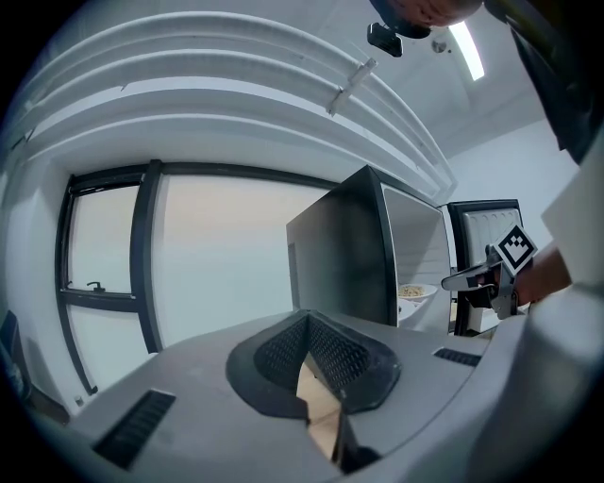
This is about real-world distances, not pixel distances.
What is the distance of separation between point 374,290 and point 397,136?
1.355m

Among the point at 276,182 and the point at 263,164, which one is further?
the point at 276,182

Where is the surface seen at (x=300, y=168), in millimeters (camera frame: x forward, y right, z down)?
(1022, -31, -555)

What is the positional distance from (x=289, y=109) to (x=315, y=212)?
33.97 inches

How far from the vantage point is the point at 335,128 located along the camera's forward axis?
0.876 meters

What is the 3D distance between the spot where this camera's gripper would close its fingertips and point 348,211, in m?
0.156

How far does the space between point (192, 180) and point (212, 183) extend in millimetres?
148

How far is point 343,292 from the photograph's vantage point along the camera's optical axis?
8.91 inches

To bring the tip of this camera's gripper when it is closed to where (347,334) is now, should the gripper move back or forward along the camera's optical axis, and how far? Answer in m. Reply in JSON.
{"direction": "back", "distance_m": 0.038}

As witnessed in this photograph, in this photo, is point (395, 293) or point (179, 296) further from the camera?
point (179, 296)

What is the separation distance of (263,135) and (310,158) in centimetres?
34.8

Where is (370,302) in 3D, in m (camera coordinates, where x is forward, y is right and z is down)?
(0.178, 0.091, 0.086)

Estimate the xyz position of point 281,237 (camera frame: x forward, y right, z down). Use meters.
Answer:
(0.980, -0.159, -0.024)

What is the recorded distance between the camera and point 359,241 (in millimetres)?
198

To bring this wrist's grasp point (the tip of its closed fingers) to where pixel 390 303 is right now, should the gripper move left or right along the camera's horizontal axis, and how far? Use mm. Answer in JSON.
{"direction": "right", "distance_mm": 100}

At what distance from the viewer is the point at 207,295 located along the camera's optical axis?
71.5 cm

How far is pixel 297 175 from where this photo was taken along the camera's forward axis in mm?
1095

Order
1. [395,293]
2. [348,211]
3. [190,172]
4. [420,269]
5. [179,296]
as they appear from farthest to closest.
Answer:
1. [190,172]
2. [179,296]
3. [420,269]
4. [348,211]
5. [395,293]

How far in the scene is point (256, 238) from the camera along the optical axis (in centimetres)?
90.4

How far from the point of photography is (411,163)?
127.9 centimetres

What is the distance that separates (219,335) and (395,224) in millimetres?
524

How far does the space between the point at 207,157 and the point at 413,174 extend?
6.992ft

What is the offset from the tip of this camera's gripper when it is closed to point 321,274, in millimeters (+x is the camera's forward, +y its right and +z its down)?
(177, 26, 17)

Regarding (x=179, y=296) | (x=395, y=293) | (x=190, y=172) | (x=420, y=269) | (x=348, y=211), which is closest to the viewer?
(x=395, y=293)

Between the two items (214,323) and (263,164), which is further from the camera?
(263,164)

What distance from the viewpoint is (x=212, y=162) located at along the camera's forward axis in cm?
80.1

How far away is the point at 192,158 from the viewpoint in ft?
2.314
